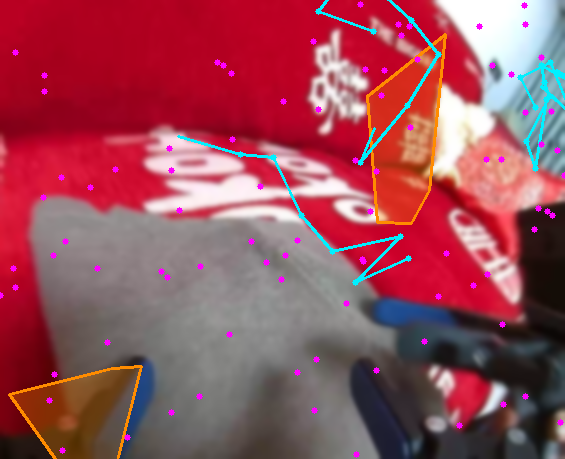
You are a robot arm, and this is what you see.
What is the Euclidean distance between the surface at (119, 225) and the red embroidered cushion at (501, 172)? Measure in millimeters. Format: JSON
{"value_mm": 974}
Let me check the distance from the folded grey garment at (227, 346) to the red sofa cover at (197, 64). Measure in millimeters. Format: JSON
{"value_mm": 364}
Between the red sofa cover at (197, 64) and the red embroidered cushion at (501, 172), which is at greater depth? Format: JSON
{"value": "red embroidered cushion"}
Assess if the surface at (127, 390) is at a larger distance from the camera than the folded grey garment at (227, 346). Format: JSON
{"value": false}
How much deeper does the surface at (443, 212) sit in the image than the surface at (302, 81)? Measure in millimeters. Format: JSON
{"value_mm": 202}
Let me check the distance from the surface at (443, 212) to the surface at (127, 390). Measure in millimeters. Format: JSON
{"value_mm": 747}
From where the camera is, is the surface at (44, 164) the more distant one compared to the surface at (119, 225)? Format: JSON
{"value": true}
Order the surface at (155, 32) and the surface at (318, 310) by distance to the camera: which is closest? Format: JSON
{"value": "surface at (318, 310)"}
